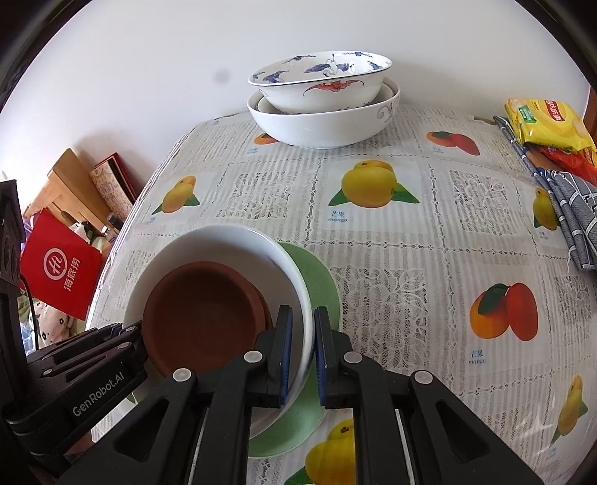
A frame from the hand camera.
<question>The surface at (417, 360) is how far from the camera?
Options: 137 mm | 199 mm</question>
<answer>137 mm</answer>
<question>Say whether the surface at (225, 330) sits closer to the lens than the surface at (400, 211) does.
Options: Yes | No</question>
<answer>Yes</answer>
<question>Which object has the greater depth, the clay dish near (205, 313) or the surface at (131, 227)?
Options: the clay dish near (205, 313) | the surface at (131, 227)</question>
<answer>the surface at (131, 227)</answer>
